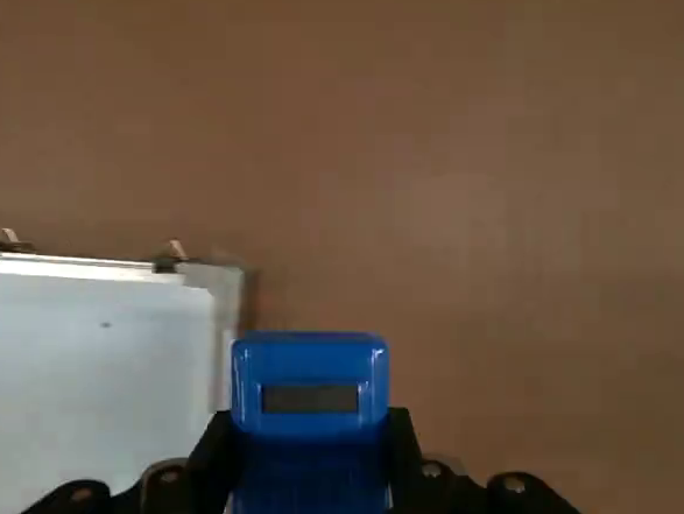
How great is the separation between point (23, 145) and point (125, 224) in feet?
0.295

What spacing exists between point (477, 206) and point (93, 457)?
34.4cm

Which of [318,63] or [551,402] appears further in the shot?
[551,402]

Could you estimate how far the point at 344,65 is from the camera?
341 millimetres

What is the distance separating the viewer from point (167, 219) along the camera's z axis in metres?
0.333

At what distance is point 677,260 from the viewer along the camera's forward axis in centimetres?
36.9

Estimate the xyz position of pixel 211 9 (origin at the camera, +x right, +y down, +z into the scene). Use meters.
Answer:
(-0.095, -0.181, 0.331)

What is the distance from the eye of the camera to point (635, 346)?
0.367 metres

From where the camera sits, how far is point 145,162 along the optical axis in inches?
12.99

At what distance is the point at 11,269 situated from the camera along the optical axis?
0.313 meters

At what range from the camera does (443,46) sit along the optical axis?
0.347 m

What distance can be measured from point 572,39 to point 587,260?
17.5 cm

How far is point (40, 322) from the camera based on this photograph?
1.041 ft

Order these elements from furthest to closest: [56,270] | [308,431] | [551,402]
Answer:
[551,402], [56,270], [308,431]

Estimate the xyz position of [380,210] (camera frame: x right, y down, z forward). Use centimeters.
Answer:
(2.9, -3.6, 34.6)

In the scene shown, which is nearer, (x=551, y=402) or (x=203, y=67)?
(x=203, y=67)

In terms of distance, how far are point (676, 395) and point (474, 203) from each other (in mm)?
235

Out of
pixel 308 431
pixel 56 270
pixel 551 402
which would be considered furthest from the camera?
pixel 551 402

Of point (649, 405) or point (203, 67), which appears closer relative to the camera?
point (203, 67)

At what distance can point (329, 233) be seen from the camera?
0.343 meters

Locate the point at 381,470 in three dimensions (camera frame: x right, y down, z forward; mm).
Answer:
(12, 66, 137)

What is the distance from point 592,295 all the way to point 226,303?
0.289 m

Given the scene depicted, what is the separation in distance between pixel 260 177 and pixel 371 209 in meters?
0.086
